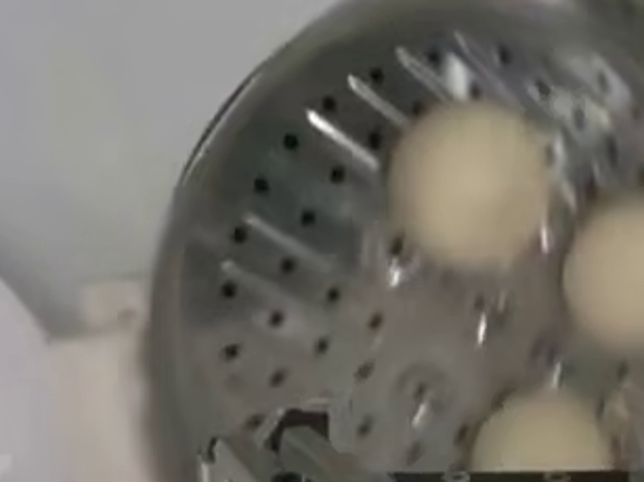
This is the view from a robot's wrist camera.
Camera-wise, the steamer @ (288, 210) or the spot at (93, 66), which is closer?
The steamer @ (288, 210).
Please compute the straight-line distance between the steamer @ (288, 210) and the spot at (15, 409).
Approximately 237 millimeters.
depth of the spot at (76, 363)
Approximately 265 millimeters.
